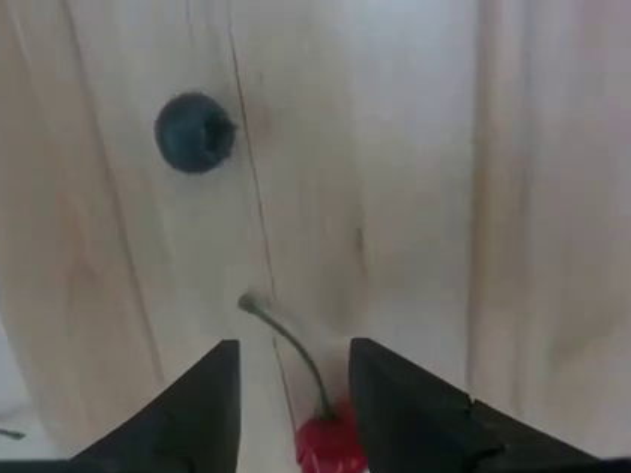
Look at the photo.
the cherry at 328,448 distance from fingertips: 2.6 centimeters
